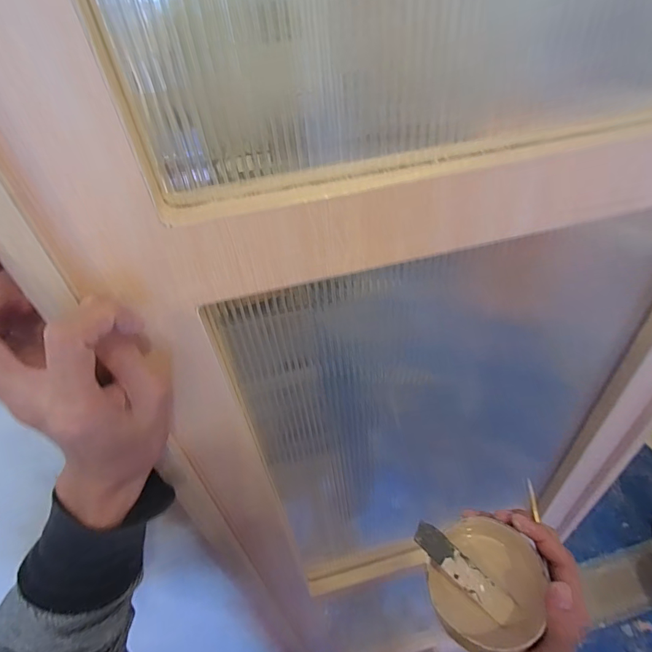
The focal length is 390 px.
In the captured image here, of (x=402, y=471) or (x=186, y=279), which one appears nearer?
(x=186, y=279)

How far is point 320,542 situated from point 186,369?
57.35 inches

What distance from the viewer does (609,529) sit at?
1.536 meters

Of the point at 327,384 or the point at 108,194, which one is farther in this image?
the point at 327,384

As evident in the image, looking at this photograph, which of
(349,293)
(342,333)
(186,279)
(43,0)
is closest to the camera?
(43,0)

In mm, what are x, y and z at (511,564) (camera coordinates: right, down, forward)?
(154, 198, 326)

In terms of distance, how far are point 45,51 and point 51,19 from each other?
0.042 ft

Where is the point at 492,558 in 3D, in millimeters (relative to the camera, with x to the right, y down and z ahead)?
(141, 196, 331)

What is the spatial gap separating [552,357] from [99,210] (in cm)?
127.7

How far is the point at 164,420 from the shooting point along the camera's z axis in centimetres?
24.1

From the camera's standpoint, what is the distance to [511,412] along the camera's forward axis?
4.416ft

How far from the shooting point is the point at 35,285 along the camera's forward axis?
0.625 feet

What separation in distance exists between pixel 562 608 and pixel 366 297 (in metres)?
1.209

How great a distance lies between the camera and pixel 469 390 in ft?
4.729

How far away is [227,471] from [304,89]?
966 mm

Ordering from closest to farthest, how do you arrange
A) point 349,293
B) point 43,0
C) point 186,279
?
point 43,0
point 186,279
point 349,293

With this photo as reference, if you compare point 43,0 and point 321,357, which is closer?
point 43,0

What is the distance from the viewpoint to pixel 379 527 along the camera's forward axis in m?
1.532

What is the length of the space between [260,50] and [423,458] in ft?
4.711

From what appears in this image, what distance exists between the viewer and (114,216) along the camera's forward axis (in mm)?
197

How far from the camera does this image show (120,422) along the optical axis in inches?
8.30

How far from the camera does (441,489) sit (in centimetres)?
149.4

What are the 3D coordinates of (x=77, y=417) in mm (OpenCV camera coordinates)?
(-117, 43, 184)
